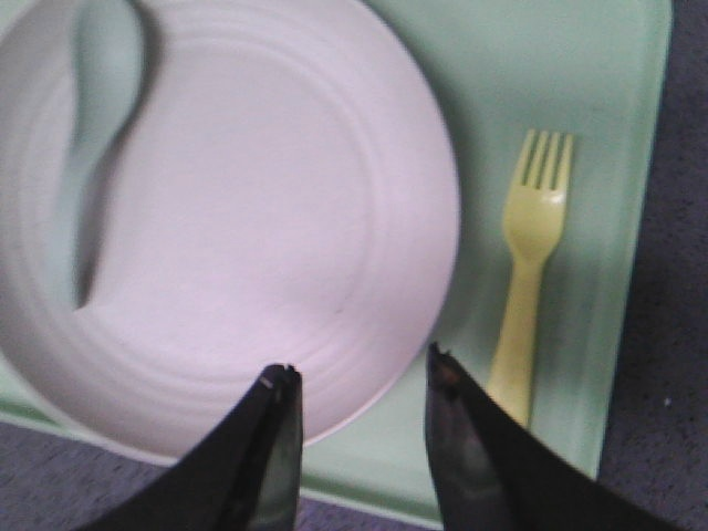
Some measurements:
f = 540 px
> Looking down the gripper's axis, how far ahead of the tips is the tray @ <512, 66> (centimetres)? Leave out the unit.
16.9
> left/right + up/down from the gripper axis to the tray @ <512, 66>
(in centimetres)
7.0 to the right, then 6.2 up
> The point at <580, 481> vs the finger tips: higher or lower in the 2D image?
lower
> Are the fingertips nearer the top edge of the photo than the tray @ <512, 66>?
no
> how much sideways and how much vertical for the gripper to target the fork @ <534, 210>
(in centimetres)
7.9 to the right, then 0.2 up
